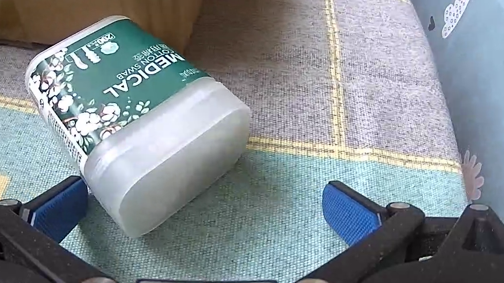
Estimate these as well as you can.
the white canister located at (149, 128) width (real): 58 millimeters
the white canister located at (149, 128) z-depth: 122 millimeters
